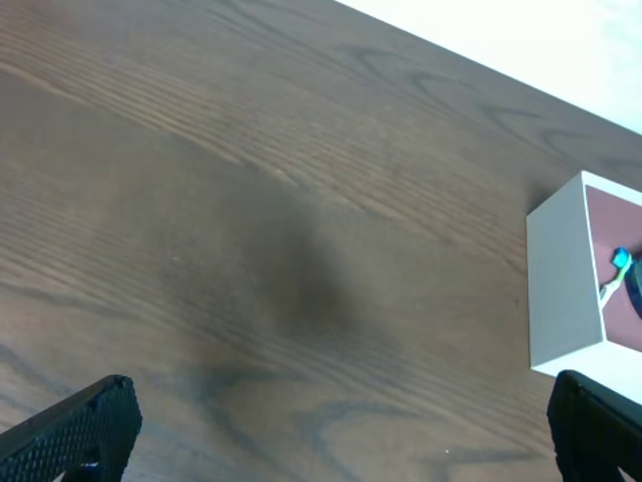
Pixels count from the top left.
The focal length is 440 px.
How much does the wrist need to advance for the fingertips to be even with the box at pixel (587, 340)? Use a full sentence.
Measured along the approach axis, the fingertips are short of the box at pixel (587, 340) by 21.8 centimetres.
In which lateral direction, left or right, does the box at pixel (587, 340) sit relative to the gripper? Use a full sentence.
Relative to the gripper, the box at pixel (587, 340) is on the right.
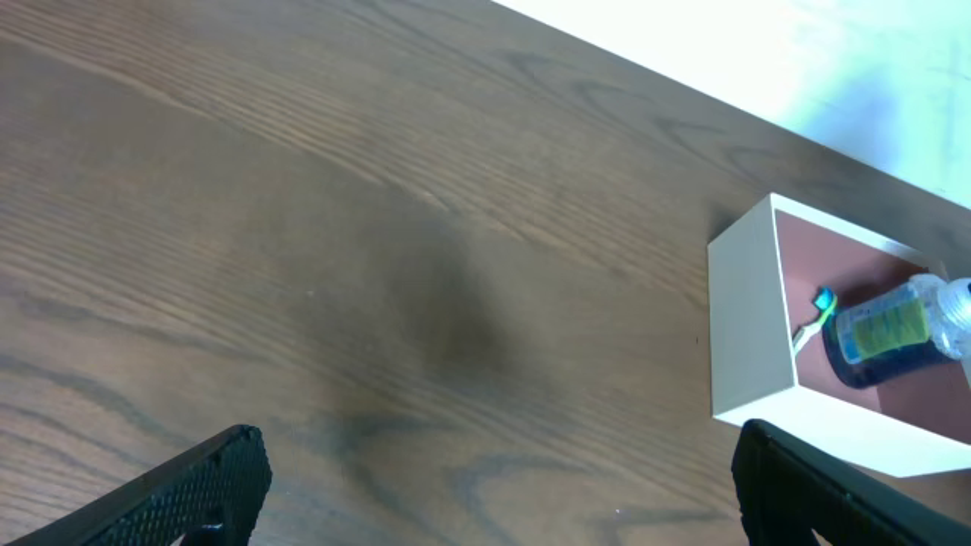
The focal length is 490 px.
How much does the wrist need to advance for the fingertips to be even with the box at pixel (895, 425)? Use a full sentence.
Measured along the approach axis, the fingertips are short of the box at pixel (895, 425) by 20.6 centimetres.
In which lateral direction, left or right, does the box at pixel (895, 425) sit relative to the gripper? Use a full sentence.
Relative to the gripper, the box at pixel (895, 425) is on the right.
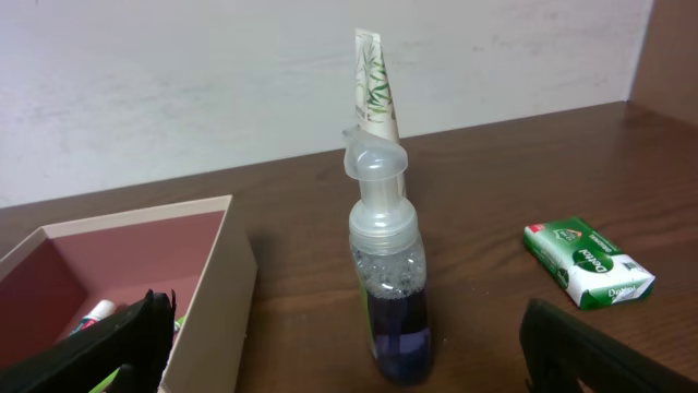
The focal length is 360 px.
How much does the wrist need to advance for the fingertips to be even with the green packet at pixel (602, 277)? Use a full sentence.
Measured along the approach axis, the fingertips are short of the green packet at pixel (602, 277) by 15.1 centimetres.
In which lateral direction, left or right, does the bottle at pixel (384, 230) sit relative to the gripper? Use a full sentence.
Relative to the gripper, the bottle at pixel (384, 230) is on the right.
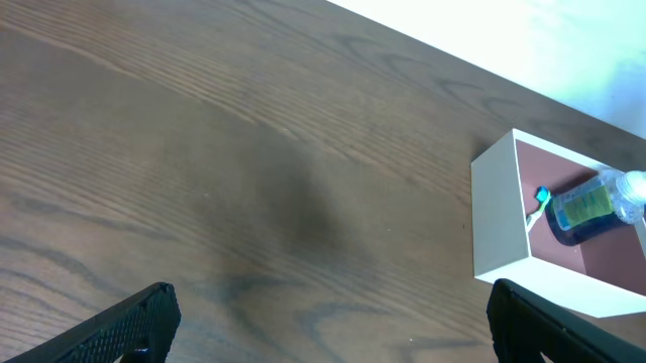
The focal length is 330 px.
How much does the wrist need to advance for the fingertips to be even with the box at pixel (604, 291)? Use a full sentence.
Measured along the approach axis, the fingertips are short of the box at pixel (604, 291) by 21.1 centimetres.
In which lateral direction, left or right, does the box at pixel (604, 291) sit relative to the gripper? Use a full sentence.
Relative to the gripper, the box at pixel (604, 291) is on the right.
